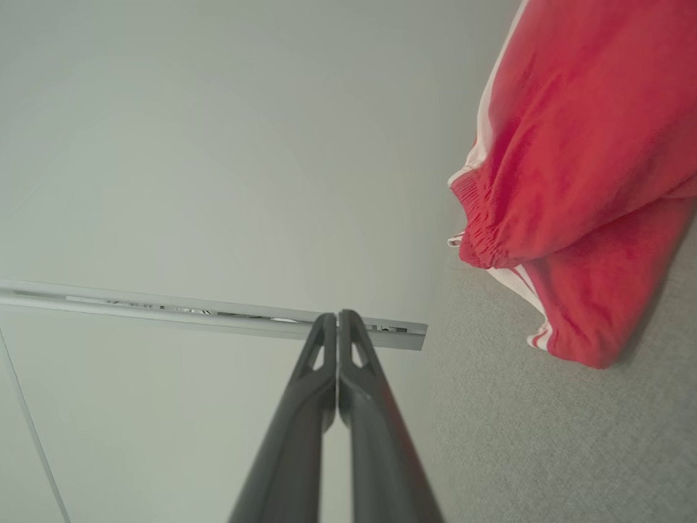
Question: Of the gathered waistband at 488,244 and the point at 182,109, is the latter farther from the camera?
Answer: Yep

Question: Need the closer of the point at 603,107 and the point at 276,322 to the camera.
Answer: point at 603,107

Question: Is the point at 76,190 in excess of 94 cm from the lens?
Answer: Nope

Question: From where the camera is, is the point at 176,498 the more distant one compared to the point at 98,278?
Answer: Yep

Question: What's the camera depth reading for the point at 150,188 (centimeters)?
Answer: 67.0

